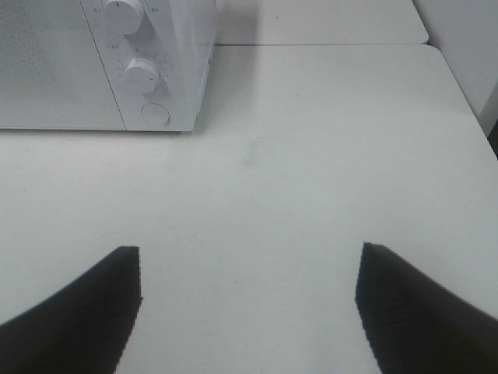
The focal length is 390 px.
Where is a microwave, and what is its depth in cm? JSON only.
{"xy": [121, 65], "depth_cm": 45.5}
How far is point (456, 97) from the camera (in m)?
0.584
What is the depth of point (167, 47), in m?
0.435
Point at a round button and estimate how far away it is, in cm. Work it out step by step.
Pixel: (123, 13)
Endpoints: (106, 17), (142, 17)
Apparent size = 142 − 106 = 36 px
True size ≈ 3.7 cm
Distance = focal length × true size / apparent size = 390 × 3.7 / 36 = 40.1 cm
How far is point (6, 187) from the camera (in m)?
0.495
